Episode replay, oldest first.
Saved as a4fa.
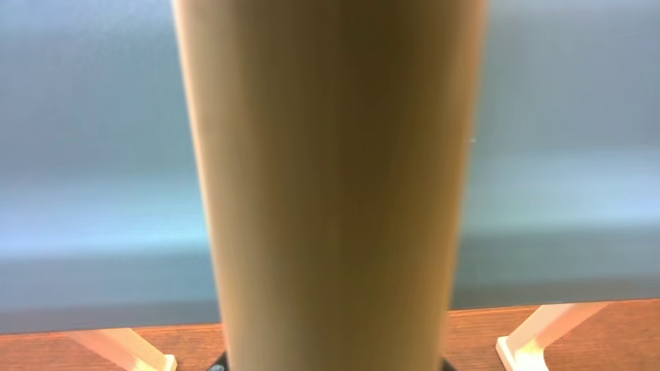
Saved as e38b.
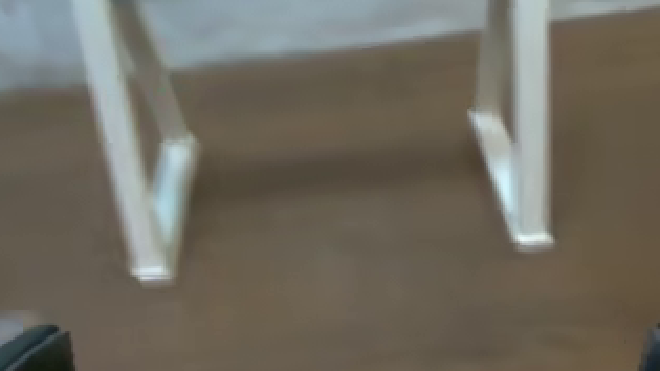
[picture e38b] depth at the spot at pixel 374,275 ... 51.1 cm
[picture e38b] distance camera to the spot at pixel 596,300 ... 47.5 cm
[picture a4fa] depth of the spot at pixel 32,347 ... 29.3 cm
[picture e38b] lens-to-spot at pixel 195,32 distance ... 72.7 cm
